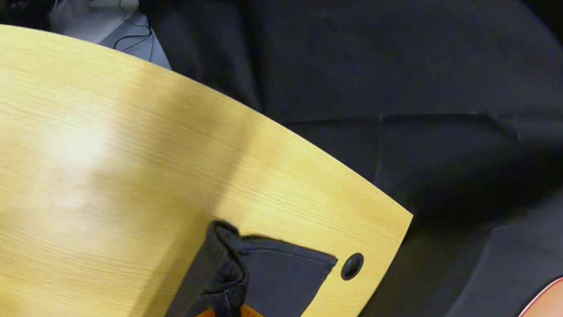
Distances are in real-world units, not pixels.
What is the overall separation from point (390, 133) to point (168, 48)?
0.794 meters

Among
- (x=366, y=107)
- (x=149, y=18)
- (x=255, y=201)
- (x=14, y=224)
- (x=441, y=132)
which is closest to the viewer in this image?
(x=14, y=224)

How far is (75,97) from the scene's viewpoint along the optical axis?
16.7 cm

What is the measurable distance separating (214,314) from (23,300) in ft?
0.769

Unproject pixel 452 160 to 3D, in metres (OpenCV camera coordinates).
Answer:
(0.363, -0.014, 0.467)

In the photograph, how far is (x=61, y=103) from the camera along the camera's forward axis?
160 mm

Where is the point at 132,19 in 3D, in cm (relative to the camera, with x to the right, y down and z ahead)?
(-48.8, -61.2, 71.3)

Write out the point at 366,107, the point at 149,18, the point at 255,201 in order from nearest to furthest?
1. the point at 255,201
2. the point at 366,107
3. the point at 149,18

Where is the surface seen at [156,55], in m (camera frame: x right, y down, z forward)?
(-0.409, -0.438, 0.784)

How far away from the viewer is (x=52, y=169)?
15.9 cm

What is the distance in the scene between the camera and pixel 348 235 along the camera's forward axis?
374 millimetres

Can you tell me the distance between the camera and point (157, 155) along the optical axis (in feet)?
0.704

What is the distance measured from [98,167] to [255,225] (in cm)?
17.8

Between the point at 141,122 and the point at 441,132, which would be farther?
the point at 441,132

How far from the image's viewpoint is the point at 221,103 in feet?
0.808

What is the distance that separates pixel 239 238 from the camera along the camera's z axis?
10.29 inches

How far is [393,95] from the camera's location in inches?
20.56

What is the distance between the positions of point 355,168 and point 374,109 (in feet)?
0.680

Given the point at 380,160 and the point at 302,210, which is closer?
the point at 302,210

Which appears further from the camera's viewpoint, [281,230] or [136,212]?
[281,230]

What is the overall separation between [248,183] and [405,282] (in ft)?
1.232

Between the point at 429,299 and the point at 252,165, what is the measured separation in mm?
394

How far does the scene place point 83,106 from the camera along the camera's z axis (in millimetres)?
173
